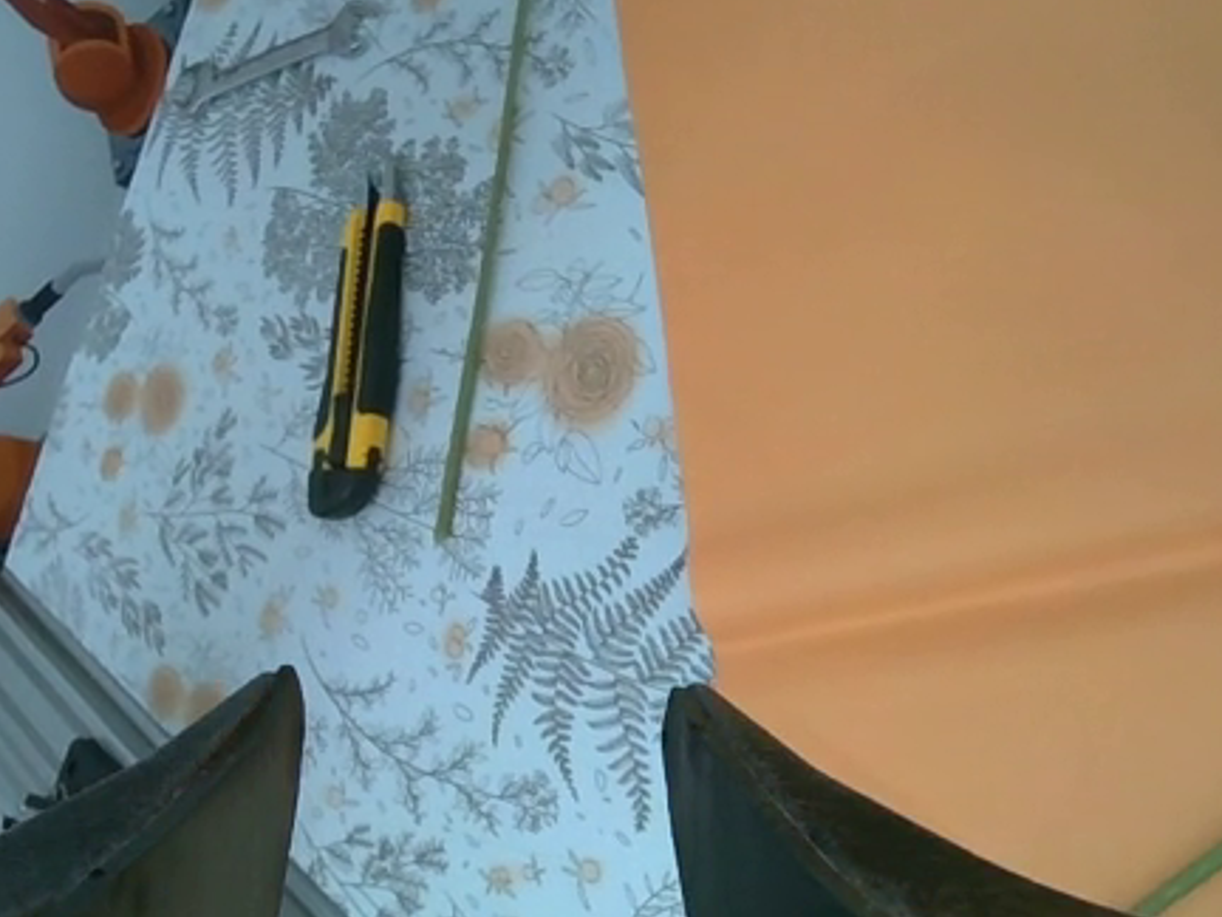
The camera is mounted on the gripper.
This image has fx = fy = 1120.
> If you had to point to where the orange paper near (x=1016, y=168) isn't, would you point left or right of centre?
Left
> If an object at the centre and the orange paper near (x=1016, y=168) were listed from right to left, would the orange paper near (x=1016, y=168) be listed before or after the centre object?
Before
